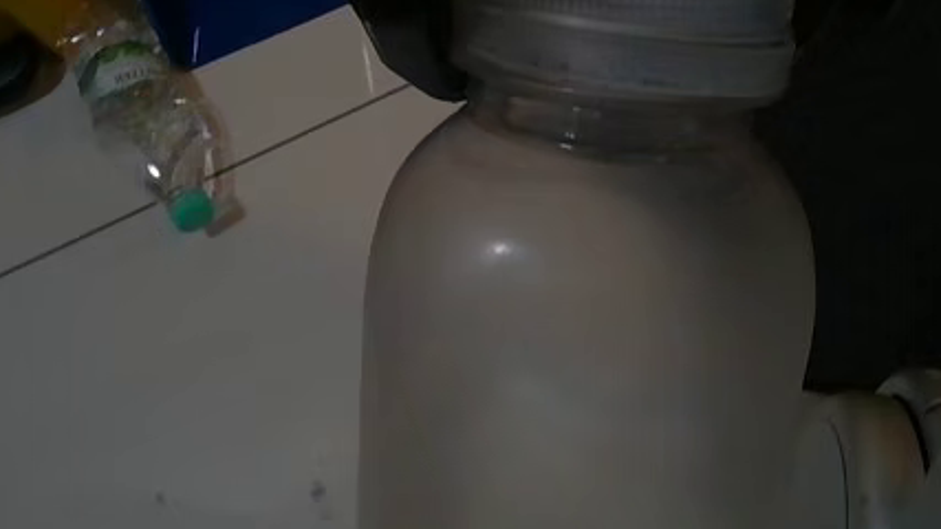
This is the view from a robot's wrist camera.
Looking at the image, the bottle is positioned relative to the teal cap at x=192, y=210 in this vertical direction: up.
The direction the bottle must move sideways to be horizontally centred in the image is right.
